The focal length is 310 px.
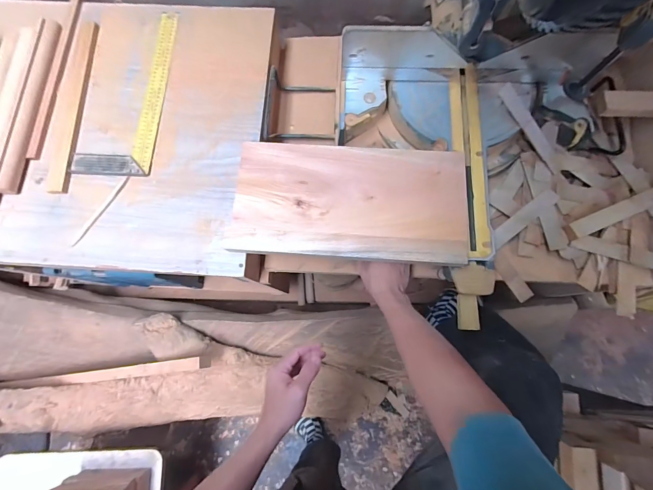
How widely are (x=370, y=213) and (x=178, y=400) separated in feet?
3.175

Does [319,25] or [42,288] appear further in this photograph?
[319,25]

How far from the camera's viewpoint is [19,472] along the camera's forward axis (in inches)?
37.66

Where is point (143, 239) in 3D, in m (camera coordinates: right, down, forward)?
(-0.351, -0.011, 0.590)

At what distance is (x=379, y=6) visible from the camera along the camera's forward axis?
1284 mm

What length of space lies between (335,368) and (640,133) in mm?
1053

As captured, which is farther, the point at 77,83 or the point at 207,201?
the point at 77,83

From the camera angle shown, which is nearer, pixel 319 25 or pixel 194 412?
pixel 194 412

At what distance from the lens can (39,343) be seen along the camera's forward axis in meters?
1.127

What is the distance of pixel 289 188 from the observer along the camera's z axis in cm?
56.9

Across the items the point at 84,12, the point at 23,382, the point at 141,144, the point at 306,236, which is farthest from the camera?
the point at 23,382

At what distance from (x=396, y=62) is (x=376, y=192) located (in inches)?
10.88

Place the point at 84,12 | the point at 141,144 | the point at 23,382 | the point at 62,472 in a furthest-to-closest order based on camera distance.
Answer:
the point at 23,382, the point at 62,472, the point at 84,12, the point at 141,144

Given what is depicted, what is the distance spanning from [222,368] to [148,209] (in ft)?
2.079

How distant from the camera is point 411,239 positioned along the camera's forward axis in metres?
0.538

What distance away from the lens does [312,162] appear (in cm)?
58.1

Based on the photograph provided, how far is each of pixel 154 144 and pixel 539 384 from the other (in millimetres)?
789

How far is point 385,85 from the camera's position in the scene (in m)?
0.664

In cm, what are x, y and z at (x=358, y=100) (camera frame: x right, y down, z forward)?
(6.8, -30.7, 65.4)

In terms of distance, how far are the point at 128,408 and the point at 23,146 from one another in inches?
33.85

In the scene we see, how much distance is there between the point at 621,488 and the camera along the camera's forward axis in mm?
474

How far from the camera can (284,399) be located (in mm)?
433

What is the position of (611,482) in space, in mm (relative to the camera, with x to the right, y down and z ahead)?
(456, 380, 494)
